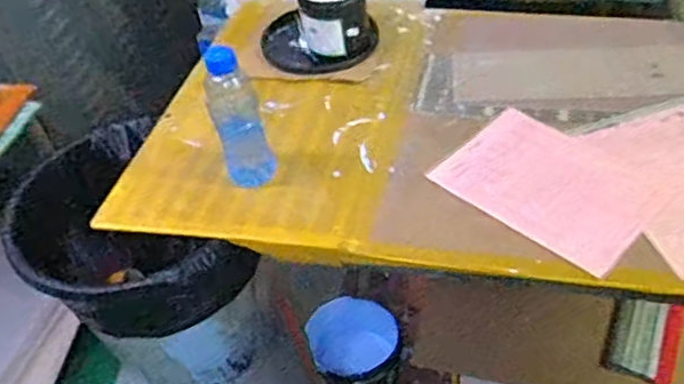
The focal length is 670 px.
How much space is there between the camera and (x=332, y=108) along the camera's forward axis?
3.813 ft

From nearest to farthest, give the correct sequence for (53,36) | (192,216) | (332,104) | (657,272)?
(657,272), (192,216), (332,104), (53,36)

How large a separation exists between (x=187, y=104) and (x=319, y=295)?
0.583m

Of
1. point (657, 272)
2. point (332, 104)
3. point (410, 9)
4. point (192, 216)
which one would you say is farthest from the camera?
point (410, 9)

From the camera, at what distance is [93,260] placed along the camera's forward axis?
1673mm

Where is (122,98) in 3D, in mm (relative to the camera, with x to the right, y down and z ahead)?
(-670, -284, 2192)

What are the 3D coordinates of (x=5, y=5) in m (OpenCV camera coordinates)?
(-0.784, -0.435, 1.709)

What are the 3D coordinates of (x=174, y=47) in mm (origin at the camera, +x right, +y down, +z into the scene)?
(-582, -505, 2489)

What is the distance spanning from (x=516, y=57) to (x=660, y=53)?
0.827 ft

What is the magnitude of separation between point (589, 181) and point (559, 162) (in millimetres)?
53

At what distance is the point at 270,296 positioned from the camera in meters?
1.623

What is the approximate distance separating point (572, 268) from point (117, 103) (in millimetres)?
1666

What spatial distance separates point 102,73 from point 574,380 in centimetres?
158.6

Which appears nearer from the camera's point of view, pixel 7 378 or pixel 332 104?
pixel 332 104

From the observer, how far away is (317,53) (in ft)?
4.126

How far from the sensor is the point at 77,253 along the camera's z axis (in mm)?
1664

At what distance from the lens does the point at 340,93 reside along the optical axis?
1.189 m

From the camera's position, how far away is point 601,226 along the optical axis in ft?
3.004

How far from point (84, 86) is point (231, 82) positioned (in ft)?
4.029

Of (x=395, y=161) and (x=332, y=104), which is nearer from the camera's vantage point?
(x=395, y=161)

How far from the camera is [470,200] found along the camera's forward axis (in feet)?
3.143

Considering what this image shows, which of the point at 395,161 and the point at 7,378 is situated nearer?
the point at 395,161

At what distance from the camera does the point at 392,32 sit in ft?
4.264
